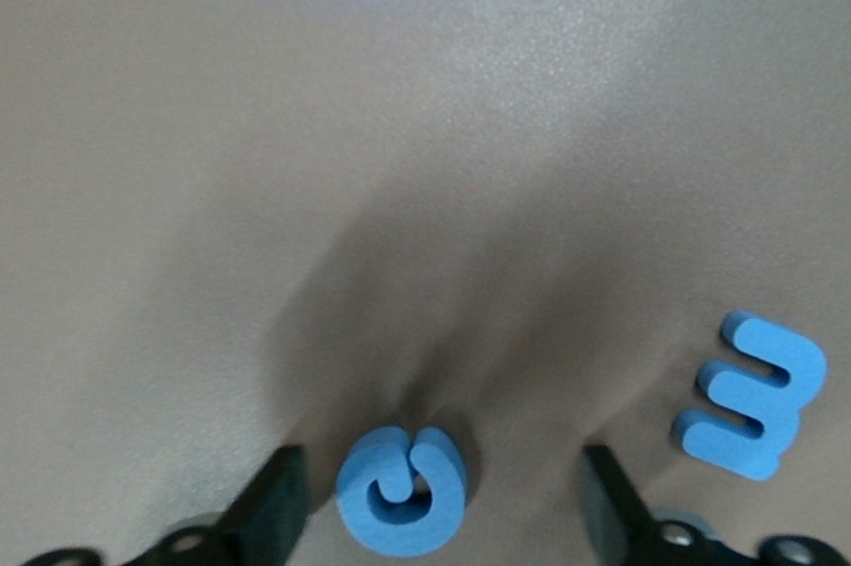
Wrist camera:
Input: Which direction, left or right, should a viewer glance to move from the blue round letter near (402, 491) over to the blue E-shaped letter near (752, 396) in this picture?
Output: right
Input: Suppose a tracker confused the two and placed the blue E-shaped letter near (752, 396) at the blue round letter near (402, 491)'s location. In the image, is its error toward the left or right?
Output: left
